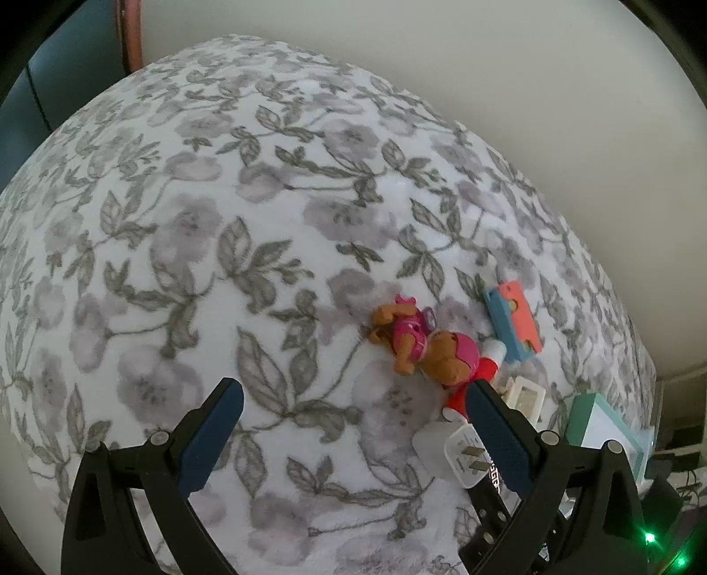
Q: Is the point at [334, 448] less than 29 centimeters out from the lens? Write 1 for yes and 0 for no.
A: 1
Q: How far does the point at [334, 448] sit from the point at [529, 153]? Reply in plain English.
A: A string stretched from the point at [529, 153] to the point at [334, 448] would measure 45.4 centimeters.
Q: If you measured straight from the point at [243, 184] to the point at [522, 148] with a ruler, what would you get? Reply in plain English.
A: The actual distance between the point at [243, 184] and the point at [522, 148] is close to 39.3 centimeters.
